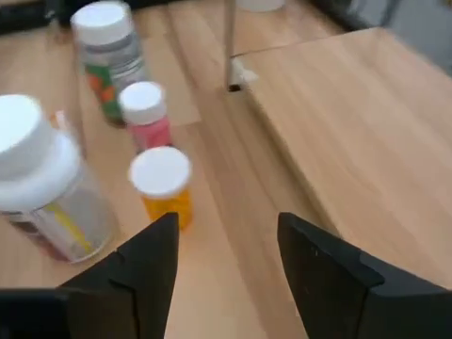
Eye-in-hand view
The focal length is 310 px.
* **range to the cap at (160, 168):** 22.7 centimeters
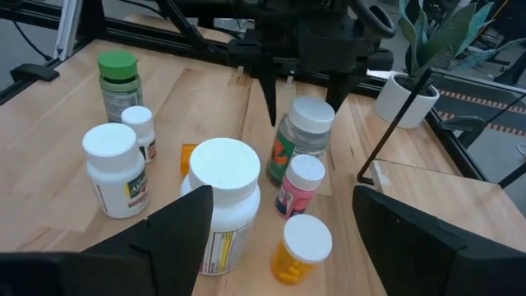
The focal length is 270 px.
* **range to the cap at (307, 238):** 23.6 centimeters
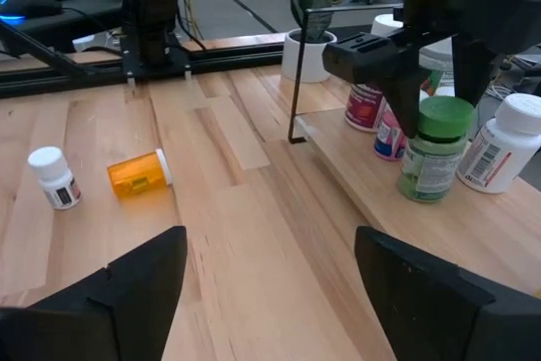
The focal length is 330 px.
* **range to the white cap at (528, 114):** 28.8 centimeters
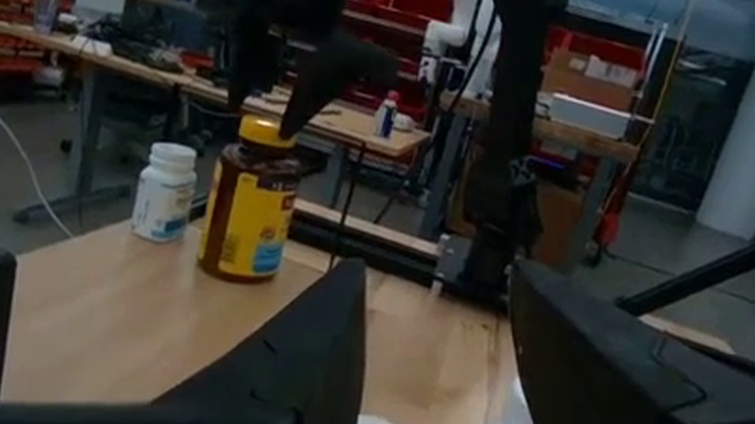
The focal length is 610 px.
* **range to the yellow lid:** 51.5 centimeters
